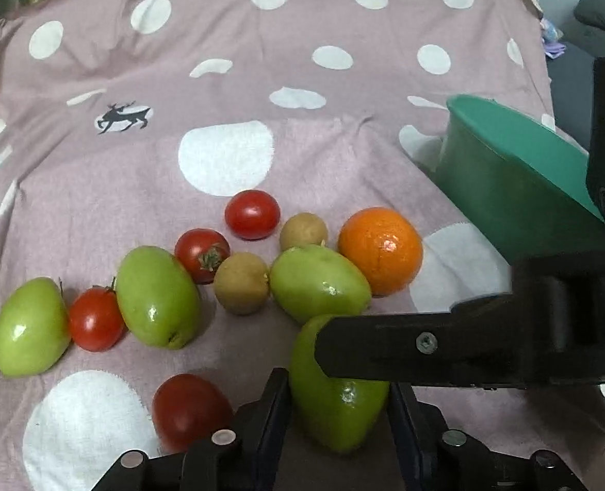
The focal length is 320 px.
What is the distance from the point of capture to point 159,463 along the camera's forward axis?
6.3 centimetres

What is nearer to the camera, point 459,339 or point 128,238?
point 459,339

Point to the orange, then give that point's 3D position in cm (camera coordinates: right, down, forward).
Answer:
(379, 250), at (3.3, 0.2, 13.3)

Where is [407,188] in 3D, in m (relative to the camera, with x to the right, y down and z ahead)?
(0.064, -0.037, 0.189)

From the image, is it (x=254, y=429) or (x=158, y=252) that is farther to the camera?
(x=158, y=252)

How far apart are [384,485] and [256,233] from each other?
13.4cm

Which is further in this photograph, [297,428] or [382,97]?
[382,97]

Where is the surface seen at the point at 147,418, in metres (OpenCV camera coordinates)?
(-0.064, 0.065, 0.101)

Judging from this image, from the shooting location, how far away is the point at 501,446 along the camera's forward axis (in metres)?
0.092

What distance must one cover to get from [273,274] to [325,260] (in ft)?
0.077

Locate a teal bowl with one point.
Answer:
(512, 150)

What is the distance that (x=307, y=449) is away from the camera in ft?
0.325

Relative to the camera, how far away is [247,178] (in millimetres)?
210

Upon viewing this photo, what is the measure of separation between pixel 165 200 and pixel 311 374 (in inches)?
5.70

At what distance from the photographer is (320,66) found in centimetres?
44.4

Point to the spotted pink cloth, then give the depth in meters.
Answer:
(239, 73), 0.394 meters

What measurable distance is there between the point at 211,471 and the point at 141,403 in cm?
6.7

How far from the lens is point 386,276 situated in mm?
134

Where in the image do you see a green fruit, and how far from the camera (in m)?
[320,284], 0.121 m

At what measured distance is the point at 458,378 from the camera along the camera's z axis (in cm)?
5.9

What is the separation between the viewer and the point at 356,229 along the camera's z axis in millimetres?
141
